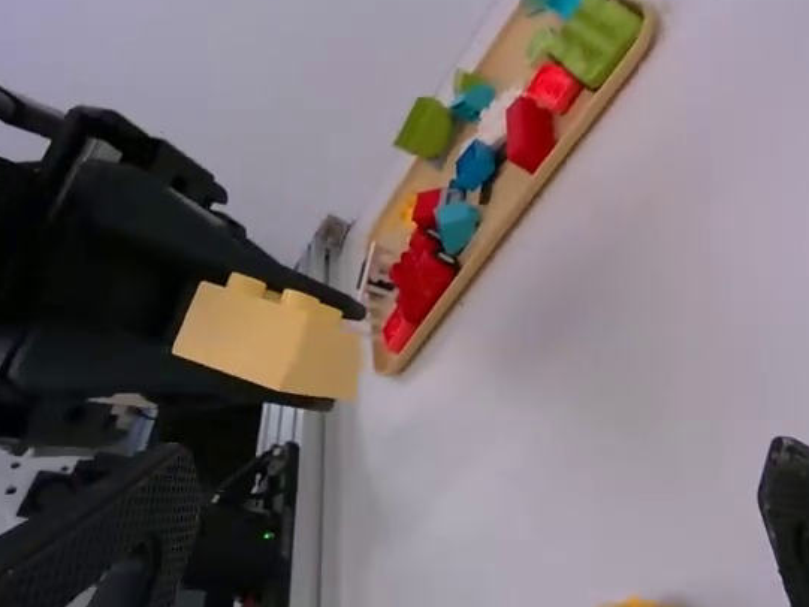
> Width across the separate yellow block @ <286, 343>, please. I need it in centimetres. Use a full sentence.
The real-world width of the separate yellow block @ <286, 343> is close to 2.3 cm.
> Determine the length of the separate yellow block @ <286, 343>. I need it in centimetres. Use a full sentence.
End to end, the separate yellow block @ <286, 343> spans about 4.5 cm.
